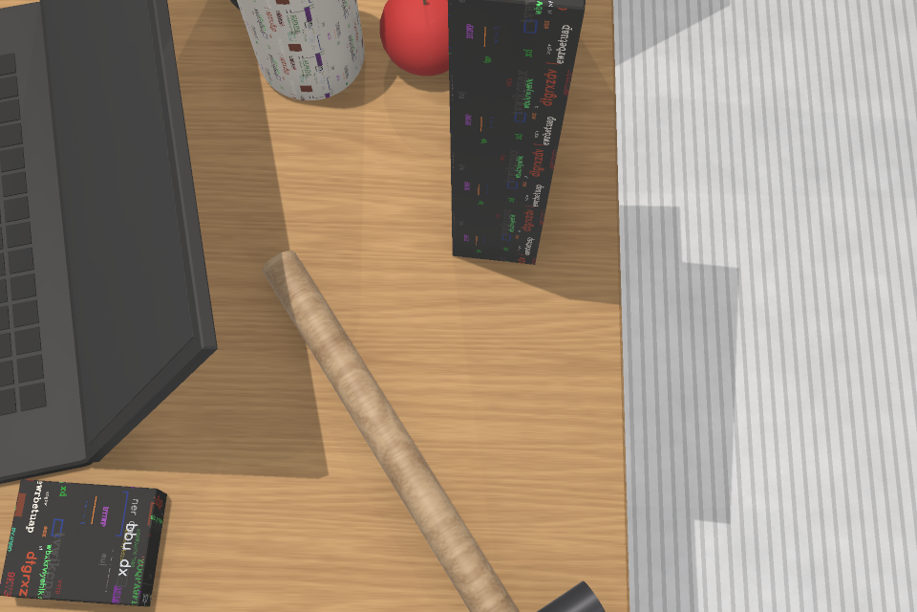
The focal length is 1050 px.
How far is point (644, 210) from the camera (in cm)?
142.0
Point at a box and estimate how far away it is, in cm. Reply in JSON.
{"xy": [84, 543], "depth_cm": 63.4}
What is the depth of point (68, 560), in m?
0.631
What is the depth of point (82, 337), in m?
0.669
